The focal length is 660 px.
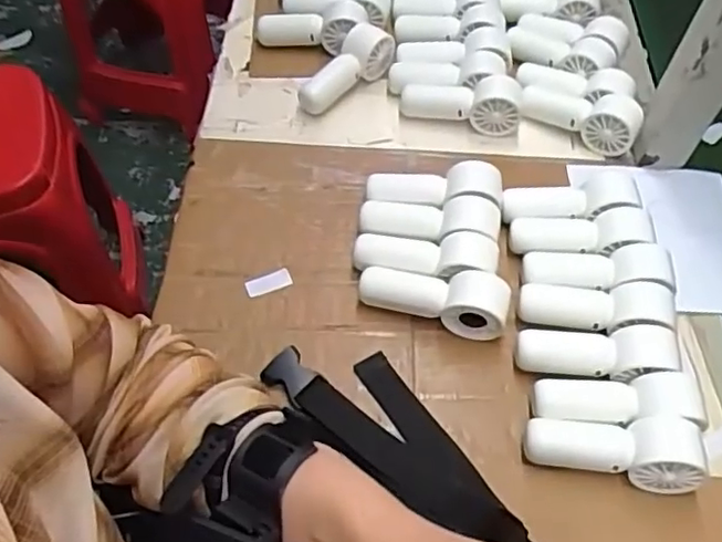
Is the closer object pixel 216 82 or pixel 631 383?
pixel 631 383

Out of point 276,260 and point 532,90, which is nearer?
point 276,260

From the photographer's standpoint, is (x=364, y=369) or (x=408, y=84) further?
(x=408, y=84)

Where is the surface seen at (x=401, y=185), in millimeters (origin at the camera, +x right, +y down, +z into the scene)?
(34, -71, 549)

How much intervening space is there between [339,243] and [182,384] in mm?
212

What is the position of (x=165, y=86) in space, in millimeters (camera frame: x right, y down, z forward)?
(-417, -392, 1421)

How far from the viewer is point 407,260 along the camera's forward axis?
508mm

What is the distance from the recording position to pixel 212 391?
1.192ft

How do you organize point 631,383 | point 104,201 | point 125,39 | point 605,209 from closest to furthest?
point 631,383
point 605,209
point 104,201
point 125,39

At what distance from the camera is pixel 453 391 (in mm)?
479

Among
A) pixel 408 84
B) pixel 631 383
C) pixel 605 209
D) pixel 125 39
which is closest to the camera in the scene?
pixel 631 383

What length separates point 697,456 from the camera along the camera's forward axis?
409mm

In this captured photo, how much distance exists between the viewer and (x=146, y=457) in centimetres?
35.1

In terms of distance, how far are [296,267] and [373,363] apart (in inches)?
4.01

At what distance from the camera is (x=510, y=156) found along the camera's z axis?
0.60 metres

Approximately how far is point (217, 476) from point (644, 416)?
0.28 m

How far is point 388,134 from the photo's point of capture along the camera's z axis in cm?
61.8

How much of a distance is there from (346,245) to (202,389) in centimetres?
21.1

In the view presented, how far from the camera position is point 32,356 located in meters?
0.31

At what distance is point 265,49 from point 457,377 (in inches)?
15.66

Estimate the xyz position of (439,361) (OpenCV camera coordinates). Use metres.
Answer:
(0.058, 0.067, 0.494)

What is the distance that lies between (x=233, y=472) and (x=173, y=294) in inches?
8.55

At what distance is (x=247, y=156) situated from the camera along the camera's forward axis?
1.962 ft
